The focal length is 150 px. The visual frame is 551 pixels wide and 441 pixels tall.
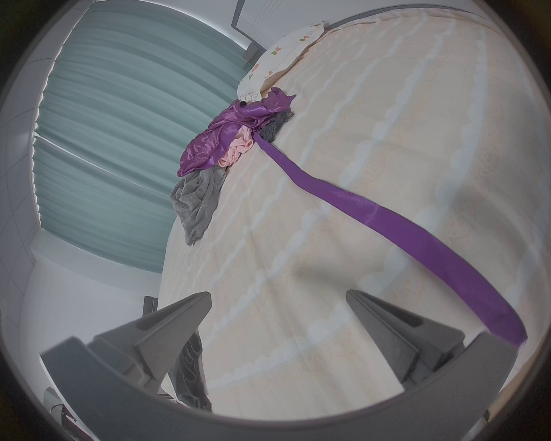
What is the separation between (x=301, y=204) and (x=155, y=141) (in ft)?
5.434

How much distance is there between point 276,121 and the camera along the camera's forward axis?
0.250 meters

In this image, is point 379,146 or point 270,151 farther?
point 270,151

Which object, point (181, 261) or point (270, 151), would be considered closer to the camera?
point (270, 151)

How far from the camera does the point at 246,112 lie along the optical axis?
0.284m

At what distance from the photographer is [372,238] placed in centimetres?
9.3

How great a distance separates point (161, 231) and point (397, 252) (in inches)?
90.73

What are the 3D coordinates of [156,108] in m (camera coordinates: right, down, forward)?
(-1.053, -0.995, 0.890)

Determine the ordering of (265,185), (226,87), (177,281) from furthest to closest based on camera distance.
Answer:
(226,87), (177,281), (265,185)

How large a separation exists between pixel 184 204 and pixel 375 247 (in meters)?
0.408

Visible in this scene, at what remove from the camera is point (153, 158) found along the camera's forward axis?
115.4cm

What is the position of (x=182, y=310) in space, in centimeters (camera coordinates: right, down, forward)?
(-4.6, 4.5, 6.0)

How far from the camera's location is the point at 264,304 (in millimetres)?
145

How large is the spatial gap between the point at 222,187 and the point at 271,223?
0.883 ft

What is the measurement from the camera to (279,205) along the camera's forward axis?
7.04 inches

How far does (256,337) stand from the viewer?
134mm

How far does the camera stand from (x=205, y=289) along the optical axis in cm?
26.6

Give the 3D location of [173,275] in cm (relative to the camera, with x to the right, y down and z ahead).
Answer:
(-47.5, 25.3, 58.6)

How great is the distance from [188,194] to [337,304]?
1.220ft

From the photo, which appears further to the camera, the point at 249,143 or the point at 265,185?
the point at 249,143

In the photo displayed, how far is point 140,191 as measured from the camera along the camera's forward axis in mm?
1291

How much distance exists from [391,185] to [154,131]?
171.7cm

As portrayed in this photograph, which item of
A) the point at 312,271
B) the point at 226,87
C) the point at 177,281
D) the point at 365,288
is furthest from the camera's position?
the point at 226,87
